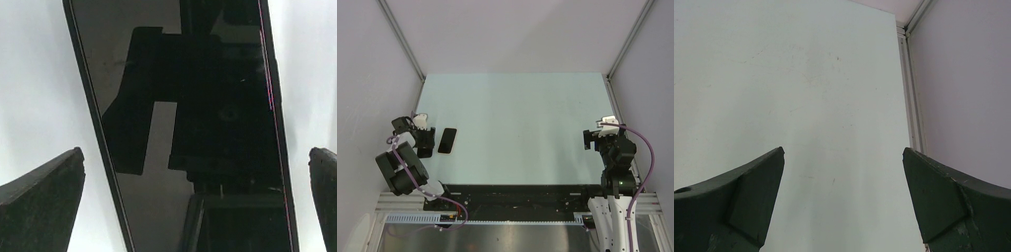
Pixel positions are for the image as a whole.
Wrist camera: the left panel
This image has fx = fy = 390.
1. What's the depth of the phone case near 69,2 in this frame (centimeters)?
About 14.5 centimeters
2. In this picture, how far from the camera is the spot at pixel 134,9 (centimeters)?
About 14.2 centimeters
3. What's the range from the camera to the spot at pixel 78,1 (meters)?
About 0.145 meters
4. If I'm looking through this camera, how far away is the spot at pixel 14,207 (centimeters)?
About 9.9 centimeters
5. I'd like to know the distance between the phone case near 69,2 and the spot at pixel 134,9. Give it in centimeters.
About 2.5 centimeters
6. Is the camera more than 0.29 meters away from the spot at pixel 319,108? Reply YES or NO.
NO
